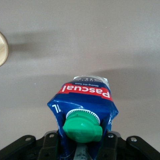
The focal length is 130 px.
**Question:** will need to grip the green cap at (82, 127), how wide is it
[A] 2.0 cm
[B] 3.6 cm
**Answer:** B

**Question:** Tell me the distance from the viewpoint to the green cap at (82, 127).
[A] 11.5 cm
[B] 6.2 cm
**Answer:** A

